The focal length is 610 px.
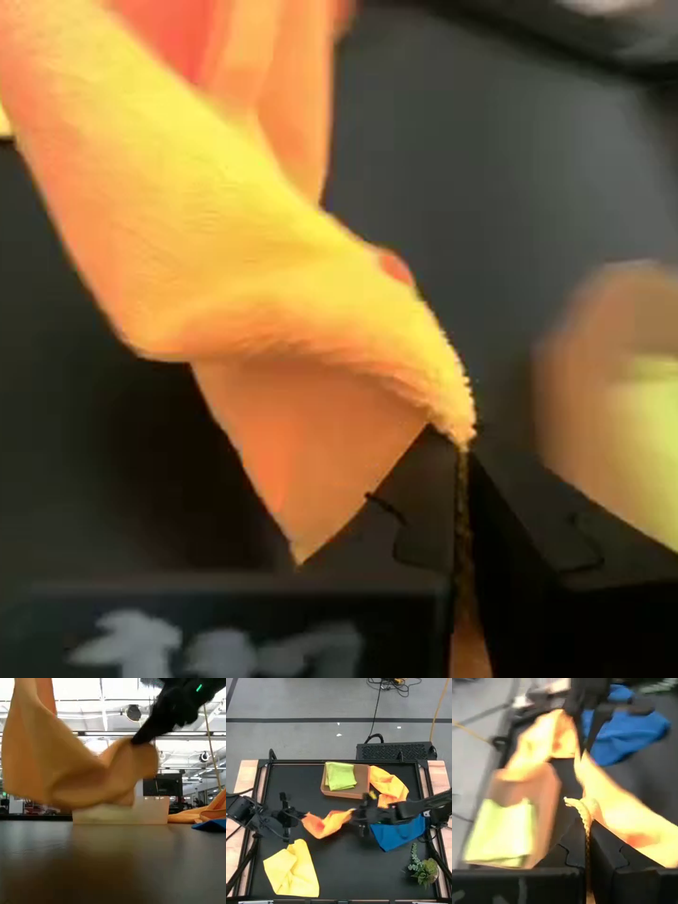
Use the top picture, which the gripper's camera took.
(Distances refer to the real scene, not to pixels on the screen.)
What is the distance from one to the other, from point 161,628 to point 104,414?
0.230 m

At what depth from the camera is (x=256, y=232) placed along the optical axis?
138 millimetres

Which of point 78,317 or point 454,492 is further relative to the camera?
point 78,317

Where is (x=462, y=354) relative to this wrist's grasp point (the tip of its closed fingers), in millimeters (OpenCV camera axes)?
(46, -10, 219)

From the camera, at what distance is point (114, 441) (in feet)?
0.813

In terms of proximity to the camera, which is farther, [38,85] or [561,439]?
[561,439]

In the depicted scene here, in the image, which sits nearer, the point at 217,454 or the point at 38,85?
the point at 38,85

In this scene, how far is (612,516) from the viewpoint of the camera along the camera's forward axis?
0.067 m

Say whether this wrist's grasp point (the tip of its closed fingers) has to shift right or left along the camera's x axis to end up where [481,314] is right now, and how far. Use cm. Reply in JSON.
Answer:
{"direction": "right", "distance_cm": 6.1}

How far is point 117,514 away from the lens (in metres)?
0.235

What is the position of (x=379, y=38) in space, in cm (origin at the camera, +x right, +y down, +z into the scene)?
(3.1, -22.2, 45.1)

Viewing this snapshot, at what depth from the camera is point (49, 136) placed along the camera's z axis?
15.0 cm

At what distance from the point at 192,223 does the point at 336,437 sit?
0.190ft

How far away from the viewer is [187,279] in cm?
14.3

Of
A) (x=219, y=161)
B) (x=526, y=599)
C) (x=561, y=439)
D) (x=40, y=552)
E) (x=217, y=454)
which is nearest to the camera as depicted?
(x=526, y=599)

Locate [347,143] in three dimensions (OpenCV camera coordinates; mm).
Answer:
(6, -120, 380)

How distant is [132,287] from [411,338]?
7.2 cm

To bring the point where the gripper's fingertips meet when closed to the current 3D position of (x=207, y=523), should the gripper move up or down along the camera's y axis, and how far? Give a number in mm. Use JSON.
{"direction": "down", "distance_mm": 52}

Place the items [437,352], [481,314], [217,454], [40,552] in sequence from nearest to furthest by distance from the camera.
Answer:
[437,352] → [40,552] → [217,454] → [481,314]

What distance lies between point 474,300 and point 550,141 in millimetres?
191

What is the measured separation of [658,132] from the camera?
0.531 metres

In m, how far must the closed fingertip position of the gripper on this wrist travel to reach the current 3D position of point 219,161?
0.083

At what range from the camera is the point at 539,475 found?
0.264 ft

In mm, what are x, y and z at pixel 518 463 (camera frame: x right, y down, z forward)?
(26, 18, 85)

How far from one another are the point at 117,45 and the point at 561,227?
33.7 centimetres

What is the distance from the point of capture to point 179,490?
24.6 centimetres

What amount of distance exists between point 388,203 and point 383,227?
19mm
